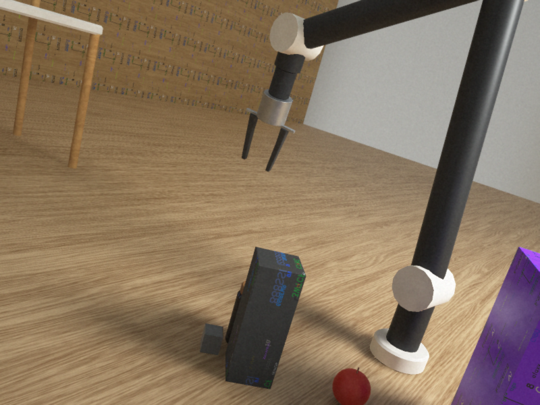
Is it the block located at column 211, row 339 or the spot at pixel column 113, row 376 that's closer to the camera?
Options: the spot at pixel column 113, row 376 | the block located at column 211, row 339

the spot at pixel column 113, row 376

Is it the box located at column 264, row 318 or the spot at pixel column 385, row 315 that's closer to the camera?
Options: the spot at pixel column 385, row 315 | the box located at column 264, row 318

the box located at column 264, row 318

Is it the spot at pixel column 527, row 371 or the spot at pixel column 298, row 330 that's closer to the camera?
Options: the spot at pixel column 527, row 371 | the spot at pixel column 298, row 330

the spot at pixel column 527, row 371

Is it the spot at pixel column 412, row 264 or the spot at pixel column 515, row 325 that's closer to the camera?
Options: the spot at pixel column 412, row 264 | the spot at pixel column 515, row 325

the spot at pixel column 515, row 325

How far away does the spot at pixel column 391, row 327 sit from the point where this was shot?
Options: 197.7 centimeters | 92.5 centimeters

92.5 centimeters

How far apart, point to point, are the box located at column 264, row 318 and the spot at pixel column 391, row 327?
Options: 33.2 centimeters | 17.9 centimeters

33.2 centimeters

